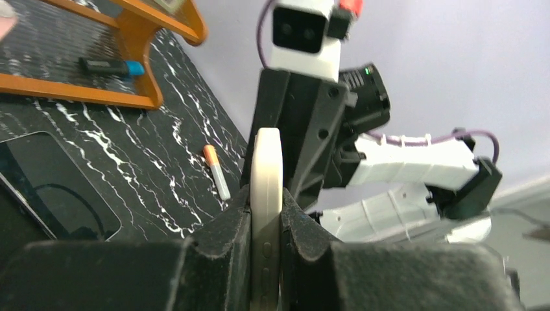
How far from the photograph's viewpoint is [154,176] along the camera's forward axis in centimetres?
44.2

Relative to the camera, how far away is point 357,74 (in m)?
0.29

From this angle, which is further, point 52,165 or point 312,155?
point 52,165

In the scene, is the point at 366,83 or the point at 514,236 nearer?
the point at 366,83

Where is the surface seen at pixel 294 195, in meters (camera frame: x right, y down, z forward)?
(0.016, 0.025, 0.188)

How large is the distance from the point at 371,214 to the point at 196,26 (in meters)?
0.43

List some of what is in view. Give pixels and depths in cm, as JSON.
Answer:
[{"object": "orange-capped tube", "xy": [215, 171], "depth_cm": 56.9}]

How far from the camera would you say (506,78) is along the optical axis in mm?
609

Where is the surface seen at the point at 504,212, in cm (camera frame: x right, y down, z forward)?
(59.5, 13.8, 70.1)

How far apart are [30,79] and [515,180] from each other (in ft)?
3.18

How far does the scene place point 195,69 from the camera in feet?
2.39

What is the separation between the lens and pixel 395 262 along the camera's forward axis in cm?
3.2

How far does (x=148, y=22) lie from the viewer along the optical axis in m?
0.47

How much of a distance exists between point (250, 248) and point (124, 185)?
342 millimetres

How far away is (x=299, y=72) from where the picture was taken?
0.766 feet

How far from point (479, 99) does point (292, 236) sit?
0.75 metres

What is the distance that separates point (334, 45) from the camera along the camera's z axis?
223 mm

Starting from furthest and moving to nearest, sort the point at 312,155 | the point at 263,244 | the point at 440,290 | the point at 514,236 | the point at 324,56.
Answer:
the point at 514,236 > the point at 324,56 > the point at 312,155 > the point at 263,244 > the point at 440,290
